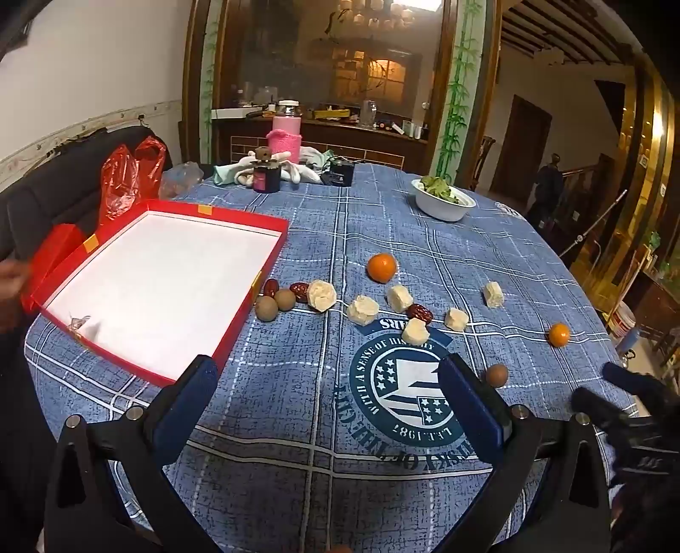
The spot at <482, 474> or the spot at <158, 269>, which one's closer? Use a full sentence.
Answer: Of the spot at <158, 269> and the spot at <482, 474>, the shallower in depth is the spot at <482, 474>.
The spot at <407, 99> or the spot at <177, 257>, which one's closer? Use a full sentence.
Answer: Of the spot at <177, 257> and the spot at <407, 99>, the shallower in depth is the spot at <177, 257>.
The spot at <540, 367> or the spot at <150, 239>, which one's closer? Use a full sentence.
Answer: Of the spot at <150, 239> and the spot at <540, 367>, the shallower in depth is the spot at <540, 367>.
